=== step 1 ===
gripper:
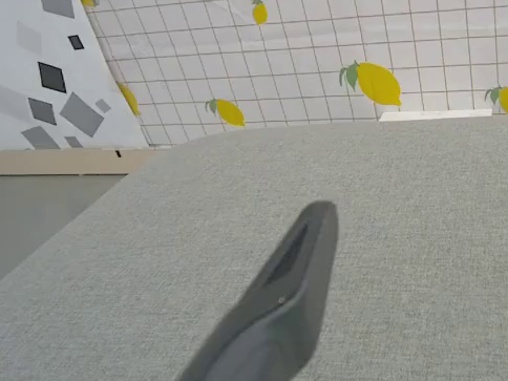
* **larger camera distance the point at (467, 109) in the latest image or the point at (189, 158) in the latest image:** the point at (467, 109) in the latest image
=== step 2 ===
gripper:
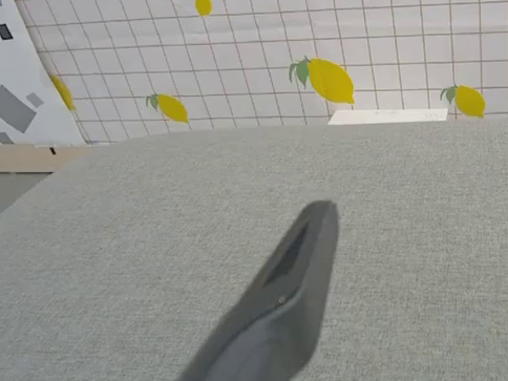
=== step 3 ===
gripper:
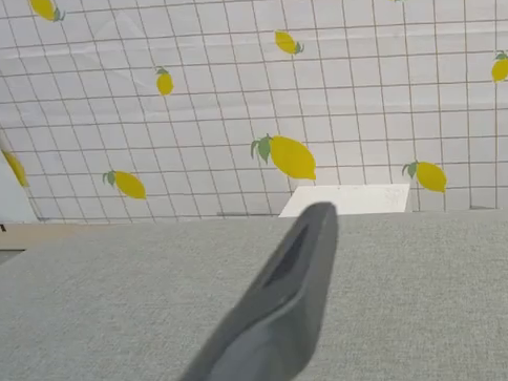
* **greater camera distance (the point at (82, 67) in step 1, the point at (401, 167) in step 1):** the point at (82, 67) in step 1
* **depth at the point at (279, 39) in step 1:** 1004mm
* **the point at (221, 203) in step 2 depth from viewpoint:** 372mm
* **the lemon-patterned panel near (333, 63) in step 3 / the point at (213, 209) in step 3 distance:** 398mm
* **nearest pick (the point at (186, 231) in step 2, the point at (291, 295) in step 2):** the point at (291, 295) in step 2
